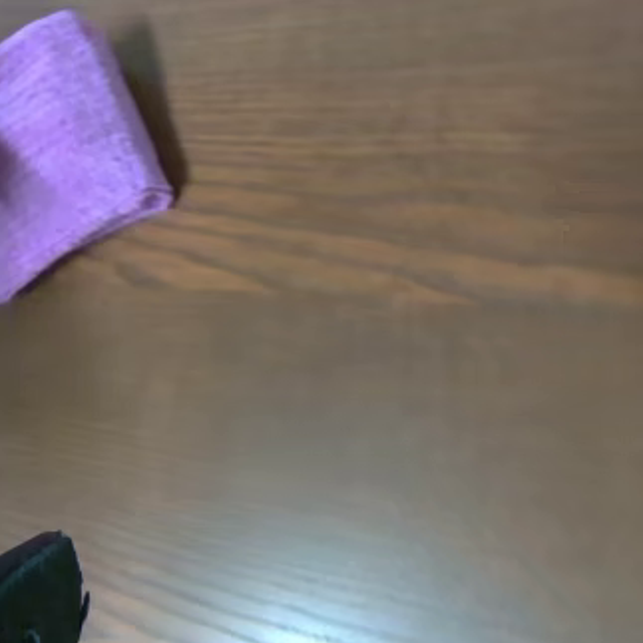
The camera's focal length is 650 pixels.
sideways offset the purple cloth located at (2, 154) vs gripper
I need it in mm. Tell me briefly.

Approximately 215 mm to the left.

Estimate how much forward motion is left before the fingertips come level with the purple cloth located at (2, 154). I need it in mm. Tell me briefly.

About 297 mm.

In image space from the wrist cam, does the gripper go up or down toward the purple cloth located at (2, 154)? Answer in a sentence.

Go up to aim at the purple cloth located at (2, 154).

